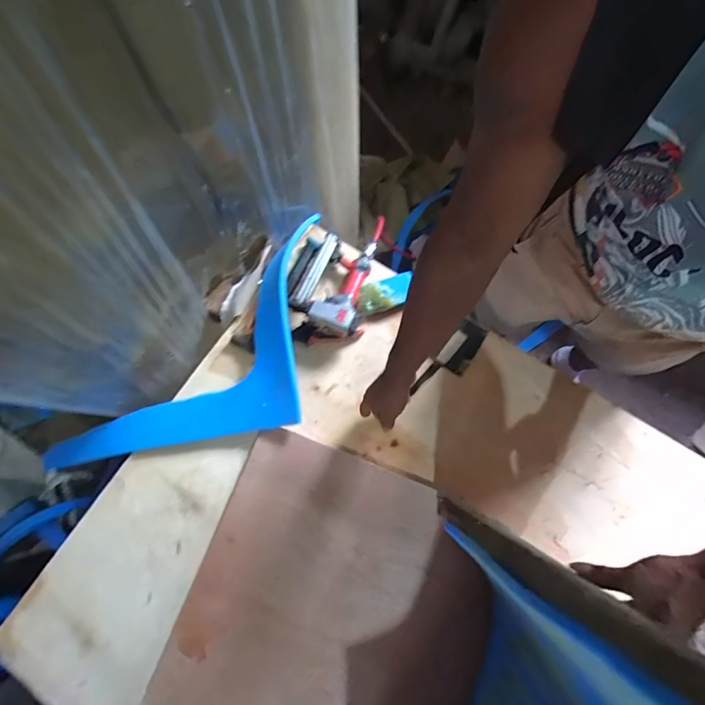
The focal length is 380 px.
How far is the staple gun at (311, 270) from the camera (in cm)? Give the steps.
Edge pixels: (333, 234), (312, 333)
True size ≈ 20.2 cm
Size in pixels = √((333 − 312)² + (333 − 234)²) = 101 px
Depth = focal length × true size ÷ size in pixels = 380 × 20.2 ÷ 101 = 76.0 cm
